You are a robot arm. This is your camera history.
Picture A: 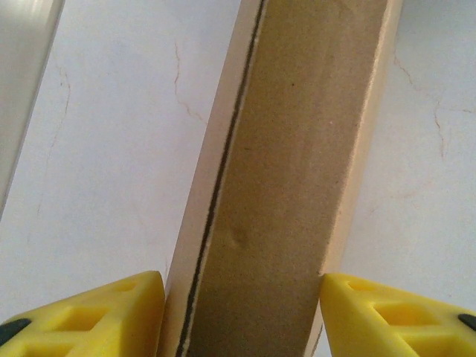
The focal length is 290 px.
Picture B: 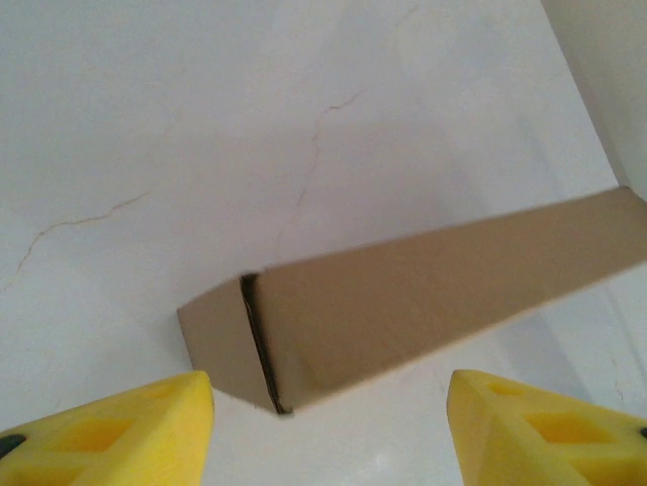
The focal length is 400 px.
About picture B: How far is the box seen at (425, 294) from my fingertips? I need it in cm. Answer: 7 centimetres
